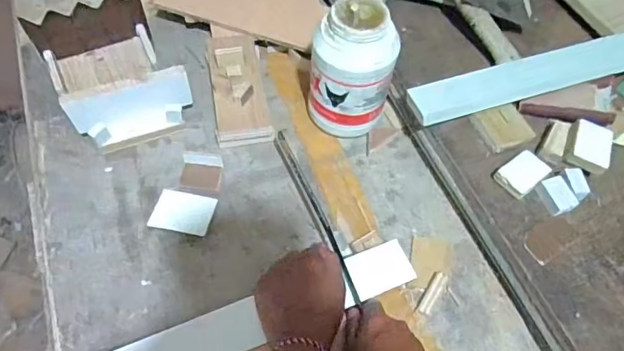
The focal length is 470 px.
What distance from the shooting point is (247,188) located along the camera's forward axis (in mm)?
566

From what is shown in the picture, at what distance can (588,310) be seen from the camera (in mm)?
444

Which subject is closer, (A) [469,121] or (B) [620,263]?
(B) [620,263]

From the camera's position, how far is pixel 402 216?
554 mm

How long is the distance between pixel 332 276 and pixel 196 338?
13.5 cm

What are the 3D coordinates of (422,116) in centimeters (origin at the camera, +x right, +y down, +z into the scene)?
(12.5, -6.6, 52.9)

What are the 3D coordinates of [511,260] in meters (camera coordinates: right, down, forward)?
(0.204, 0.086, 0.476)

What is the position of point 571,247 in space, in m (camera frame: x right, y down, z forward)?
(0.268, 0.074, 0.482)

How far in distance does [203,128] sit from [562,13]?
537mm

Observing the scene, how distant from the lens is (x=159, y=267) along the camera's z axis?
1.670 ft

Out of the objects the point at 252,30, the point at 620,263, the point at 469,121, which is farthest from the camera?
the point at 252,30

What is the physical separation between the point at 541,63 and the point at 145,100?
0.477m

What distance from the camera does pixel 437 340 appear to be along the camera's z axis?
47.9 centimetres

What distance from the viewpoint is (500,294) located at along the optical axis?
502 millimetres

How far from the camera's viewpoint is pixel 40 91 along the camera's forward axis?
636 mm

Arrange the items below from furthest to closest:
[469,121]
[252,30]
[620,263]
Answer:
[252,30]
[469,121]
[620,263]

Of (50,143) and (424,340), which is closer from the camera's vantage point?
(424,340)

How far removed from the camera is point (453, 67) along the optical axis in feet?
2.037

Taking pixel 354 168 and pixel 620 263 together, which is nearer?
pixel 620 263

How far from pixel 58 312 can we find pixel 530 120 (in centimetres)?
56.6

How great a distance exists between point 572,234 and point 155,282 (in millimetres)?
439

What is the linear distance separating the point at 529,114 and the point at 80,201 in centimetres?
54.0

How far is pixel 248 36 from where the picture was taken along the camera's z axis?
645 mm
